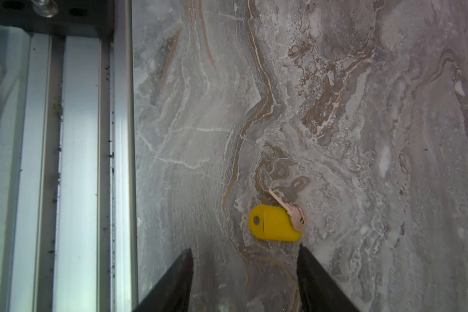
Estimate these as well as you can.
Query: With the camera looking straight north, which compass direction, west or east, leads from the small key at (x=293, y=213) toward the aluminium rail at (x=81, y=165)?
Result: west
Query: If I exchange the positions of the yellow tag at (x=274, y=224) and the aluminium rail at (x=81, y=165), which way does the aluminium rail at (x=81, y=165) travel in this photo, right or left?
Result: right
